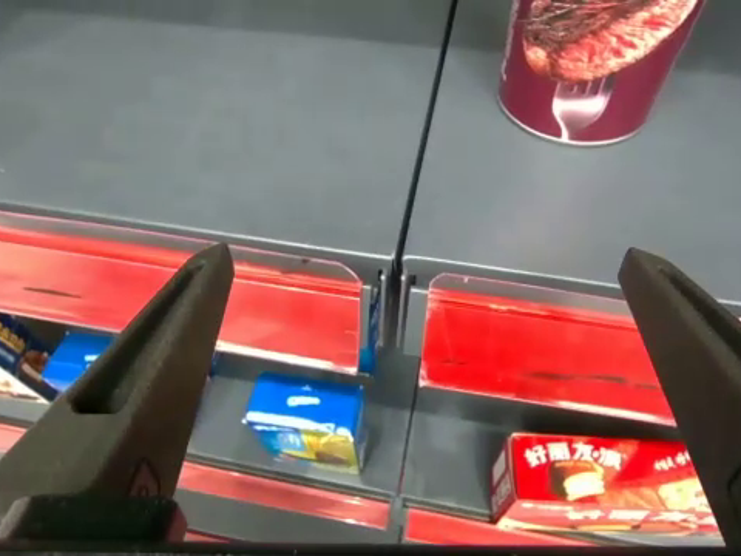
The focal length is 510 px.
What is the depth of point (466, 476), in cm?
55.5
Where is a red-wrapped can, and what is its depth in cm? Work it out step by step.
Pixel: (593, 48)
Edges: (502, 72), (669, 72)
Apparent size = 669 - 502 = 167 px
True size ≈ 6.7 cm
Distance from the camera = focal length · true size / apparent size = 510 · 6.7 / 167 = 20.5 cm
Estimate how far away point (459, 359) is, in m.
0.19
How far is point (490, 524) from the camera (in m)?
0.52
